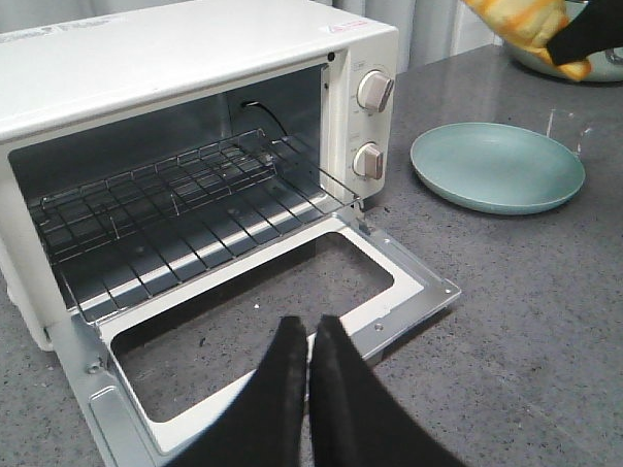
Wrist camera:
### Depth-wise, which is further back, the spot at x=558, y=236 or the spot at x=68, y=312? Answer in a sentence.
The spot at x=558, y=236 is further.

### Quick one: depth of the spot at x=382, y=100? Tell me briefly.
44.6 cm or so.

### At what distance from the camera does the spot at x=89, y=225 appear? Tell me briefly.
Looks like 48.1 cm.

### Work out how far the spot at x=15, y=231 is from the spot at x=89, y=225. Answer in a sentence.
I'd say 16.1 cm.

